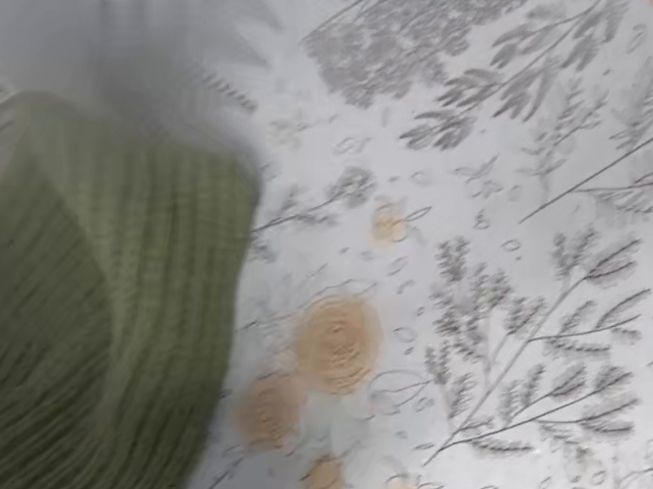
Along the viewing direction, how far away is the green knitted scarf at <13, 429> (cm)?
Around 36.0 cm.

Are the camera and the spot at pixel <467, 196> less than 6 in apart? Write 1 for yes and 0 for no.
0

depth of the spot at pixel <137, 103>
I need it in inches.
Around 14.7 in.

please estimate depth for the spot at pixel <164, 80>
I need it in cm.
Around 37.0 cm.

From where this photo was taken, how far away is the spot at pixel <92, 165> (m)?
Around 0.309 m.

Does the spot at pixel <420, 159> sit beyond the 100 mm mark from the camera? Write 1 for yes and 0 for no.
1

